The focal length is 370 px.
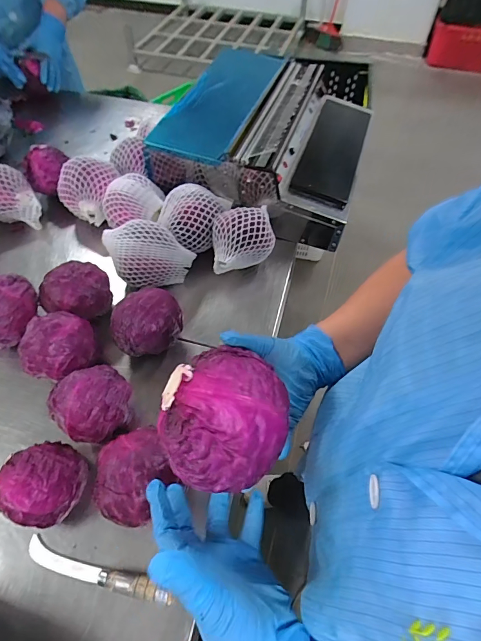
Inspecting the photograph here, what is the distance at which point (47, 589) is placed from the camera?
474 mm

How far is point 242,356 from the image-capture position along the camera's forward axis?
0.33 metres

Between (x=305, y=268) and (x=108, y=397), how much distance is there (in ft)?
4.91

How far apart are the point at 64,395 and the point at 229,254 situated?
1.209 feet

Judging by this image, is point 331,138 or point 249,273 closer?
point 249,273

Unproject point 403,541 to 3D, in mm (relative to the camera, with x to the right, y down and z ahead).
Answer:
(86, 117, 197)

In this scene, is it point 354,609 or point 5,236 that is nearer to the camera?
point 354,609

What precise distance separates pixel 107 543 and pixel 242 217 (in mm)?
561

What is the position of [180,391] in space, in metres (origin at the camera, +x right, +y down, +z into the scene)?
(-0.050, 0.059, 0.310)

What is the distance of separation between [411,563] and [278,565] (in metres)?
1.09

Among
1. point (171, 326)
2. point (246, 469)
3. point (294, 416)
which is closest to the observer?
point (246, 469)

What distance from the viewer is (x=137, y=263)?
677mm

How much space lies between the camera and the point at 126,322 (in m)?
0.57

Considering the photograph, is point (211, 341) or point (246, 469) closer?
point (246, 469)

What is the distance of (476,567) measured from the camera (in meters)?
0.17

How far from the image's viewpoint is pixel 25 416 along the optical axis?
0.60 m

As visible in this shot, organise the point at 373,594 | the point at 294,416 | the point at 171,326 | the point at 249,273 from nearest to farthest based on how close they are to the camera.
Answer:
the point at 373,594
the point at 294,416
the point at 171,326
the point at 249,273

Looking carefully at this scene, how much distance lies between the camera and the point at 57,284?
0.63 meters

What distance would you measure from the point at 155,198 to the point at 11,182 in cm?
33.1

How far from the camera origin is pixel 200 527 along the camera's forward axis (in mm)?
359

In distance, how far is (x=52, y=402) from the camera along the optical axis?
1.701 ft

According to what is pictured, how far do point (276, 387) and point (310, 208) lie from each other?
52.8 centimetres

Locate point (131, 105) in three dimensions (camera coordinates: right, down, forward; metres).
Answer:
(-0.349, -0.688, 1.191)
